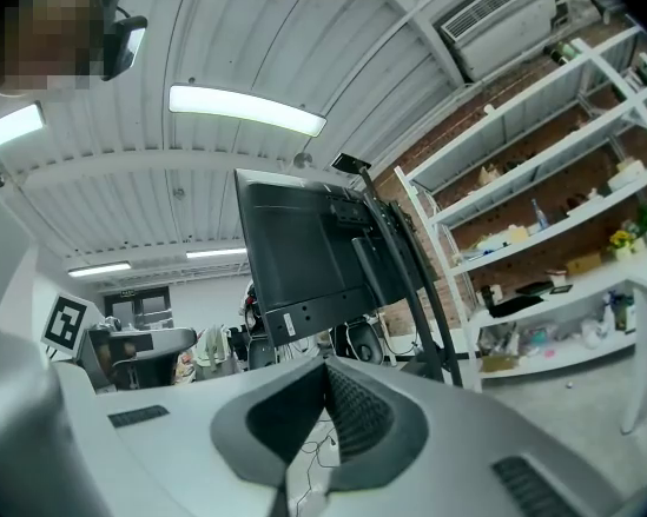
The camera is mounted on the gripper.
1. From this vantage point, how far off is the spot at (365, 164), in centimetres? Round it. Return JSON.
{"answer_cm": 101}
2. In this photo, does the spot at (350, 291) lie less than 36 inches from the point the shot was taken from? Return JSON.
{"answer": true}
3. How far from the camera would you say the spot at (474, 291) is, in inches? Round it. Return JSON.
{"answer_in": 57}
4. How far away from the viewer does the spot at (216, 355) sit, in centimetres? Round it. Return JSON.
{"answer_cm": 162}
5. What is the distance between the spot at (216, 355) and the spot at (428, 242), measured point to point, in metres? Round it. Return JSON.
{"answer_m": 2.71}
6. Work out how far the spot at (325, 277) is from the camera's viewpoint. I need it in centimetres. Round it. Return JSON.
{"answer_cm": 60}
